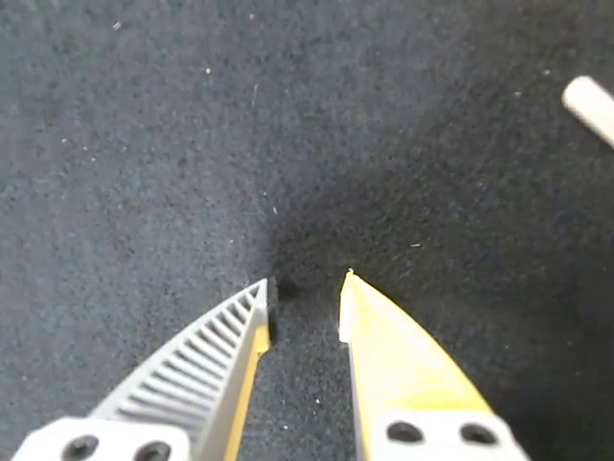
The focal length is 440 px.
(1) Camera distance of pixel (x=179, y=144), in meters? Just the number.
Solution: 0.116
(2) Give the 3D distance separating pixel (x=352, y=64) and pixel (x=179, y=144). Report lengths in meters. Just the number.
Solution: 0.049
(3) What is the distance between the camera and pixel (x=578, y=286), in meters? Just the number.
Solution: 0.115
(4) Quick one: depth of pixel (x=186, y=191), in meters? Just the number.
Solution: 0.119
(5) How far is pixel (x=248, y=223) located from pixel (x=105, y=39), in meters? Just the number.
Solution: 0.059
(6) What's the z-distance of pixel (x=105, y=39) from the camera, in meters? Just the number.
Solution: 0.112
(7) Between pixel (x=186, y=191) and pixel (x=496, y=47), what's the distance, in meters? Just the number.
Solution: 0.085
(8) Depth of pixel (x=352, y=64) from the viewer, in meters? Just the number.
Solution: 0.107
